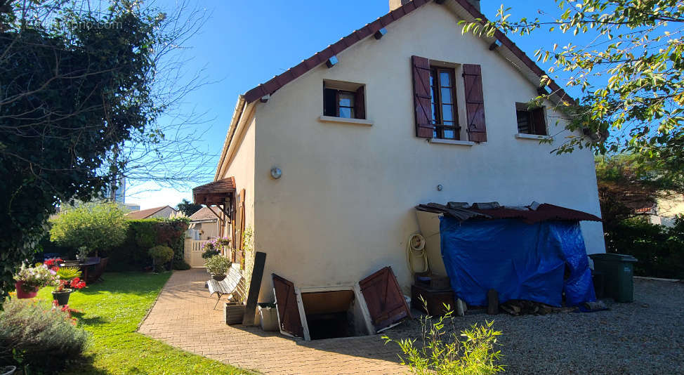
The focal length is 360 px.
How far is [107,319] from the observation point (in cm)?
714

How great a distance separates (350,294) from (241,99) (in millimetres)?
4616

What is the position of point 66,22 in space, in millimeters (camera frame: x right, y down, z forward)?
(-3592, -2155, 4738)

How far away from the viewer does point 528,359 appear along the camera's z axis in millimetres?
5047

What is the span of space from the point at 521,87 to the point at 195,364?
1025 centimetres

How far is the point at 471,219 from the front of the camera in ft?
25.8

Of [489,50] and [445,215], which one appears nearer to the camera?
[445,215]

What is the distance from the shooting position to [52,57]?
15.4 ft

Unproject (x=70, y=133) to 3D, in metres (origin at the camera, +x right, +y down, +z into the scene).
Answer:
(-3.38, -0.68, 4.52)

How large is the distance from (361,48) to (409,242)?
469 cm

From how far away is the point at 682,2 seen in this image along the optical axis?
4441mm

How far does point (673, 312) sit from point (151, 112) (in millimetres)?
10600

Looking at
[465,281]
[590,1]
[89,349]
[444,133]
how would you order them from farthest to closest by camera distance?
[444,133], [465,281], [89,349], [590,1]

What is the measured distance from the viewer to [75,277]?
321 inches

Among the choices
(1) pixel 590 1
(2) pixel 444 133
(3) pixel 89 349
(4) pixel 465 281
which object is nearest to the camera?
(1) pixel 590 1

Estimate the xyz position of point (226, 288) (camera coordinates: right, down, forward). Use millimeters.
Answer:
(-2561, 2234, 8062)

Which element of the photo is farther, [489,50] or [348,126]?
[489,50]

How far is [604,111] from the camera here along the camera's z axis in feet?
15.9

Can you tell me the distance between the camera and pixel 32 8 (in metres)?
4.05

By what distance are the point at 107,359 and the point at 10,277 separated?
162cm

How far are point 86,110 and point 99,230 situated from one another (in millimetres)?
11297

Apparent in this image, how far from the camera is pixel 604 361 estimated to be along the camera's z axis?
4.97 m

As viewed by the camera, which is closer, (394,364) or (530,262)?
(394,364)
